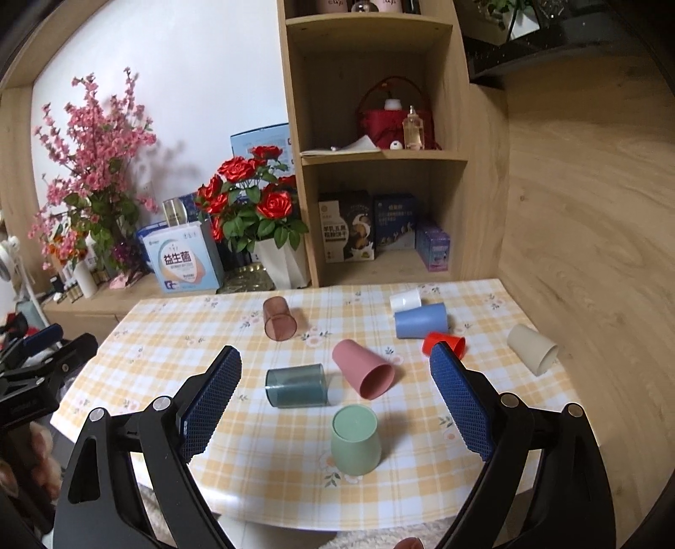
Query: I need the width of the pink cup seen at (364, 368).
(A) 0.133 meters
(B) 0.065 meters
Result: (B)
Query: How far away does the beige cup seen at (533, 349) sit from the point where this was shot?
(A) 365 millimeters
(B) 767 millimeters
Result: (A)
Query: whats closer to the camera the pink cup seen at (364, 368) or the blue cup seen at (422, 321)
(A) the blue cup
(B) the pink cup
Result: (B)
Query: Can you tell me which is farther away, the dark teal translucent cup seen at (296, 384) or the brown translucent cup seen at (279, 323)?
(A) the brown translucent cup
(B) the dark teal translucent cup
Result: (A)
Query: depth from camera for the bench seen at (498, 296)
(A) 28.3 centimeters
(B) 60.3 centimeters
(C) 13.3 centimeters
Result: (B)
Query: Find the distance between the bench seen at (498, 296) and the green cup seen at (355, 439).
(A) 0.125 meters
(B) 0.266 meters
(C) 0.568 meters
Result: (C)
